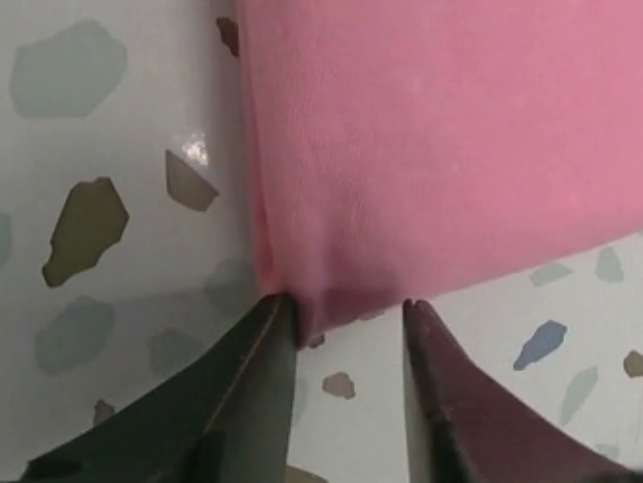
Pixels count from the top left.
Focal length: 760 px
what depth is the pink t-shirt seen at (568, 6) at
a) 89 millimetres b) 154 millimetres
b)
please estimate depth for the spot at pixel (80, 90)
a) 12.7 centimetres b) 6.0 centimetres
a)
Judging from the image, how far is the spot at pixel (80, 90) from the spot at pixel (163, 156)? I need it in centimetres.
1.9 centimetres.
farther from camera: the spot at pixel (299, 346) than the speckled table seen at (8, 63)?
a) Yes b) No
a)
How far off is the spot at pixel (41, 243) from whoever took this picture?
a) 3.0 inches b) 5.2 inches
b)
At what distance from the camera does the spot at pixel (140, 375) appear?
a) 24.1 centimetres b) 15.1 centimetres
b)
